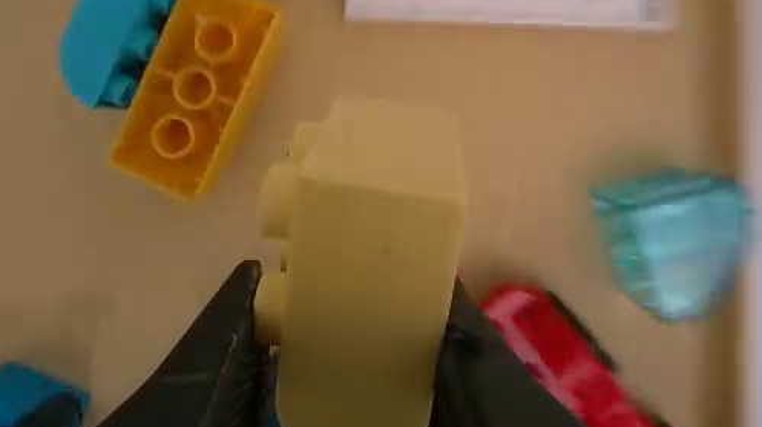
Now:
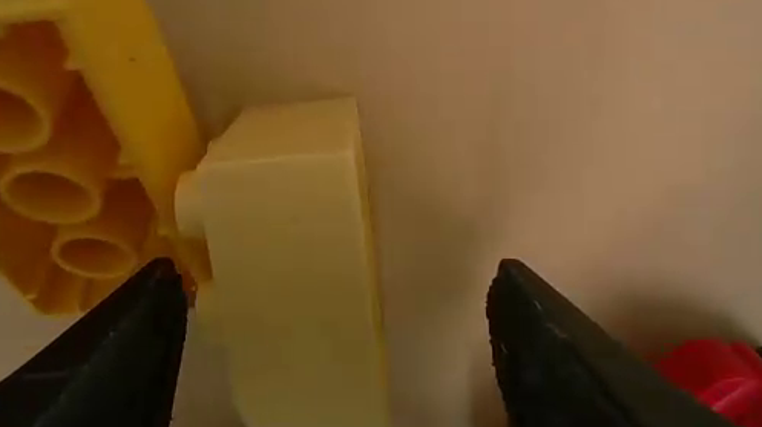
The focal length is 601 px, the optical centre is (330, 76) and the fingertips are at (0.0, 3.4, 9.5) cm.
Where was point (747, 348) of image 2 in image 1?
[540, 290]
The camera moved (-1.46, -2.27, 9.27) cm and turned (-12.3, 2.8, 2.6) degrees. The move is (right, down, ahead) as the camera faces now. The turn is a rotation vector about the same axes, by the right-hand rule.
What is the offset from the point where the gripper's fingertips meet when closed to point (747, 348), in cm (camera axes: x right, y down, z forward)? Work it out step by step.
Same point in image 1: (540, 290)
Lens distortion: small
Corrected for the turn = (540, 290) rotated by (12.3, -2.8, -2.6) degrees = (504, 143)
Shift in x = 504 - 747 = -243 px
Pixels from centre = 504 - 330 = 174 px
Depth = (focal length * move right - pixels from centre * move ahead) / shift = (601 * (-1.46) - 174 * 9.27) / (-243) = (-877.46 - 1612.98) / (-243) = -2490.44 / (-243) = 10.2 cm
Right of the camera = (x - centre x) * depth / focal length = (747 - 330) * 10.2 / 601 = 7.1 cm
Down from the camera = (y - centre y) * depth / focal length = (348 - 76) * 10.2 / 601 = 4.6 cm
From the fingertips = (right, down, depth) - fingertips = (7.1, 4.6, 10.2) - (0.0, 3.4, 9.5) = (7.1, 1.2, 0.7) cm
Would closing now pinch that exact spot? no
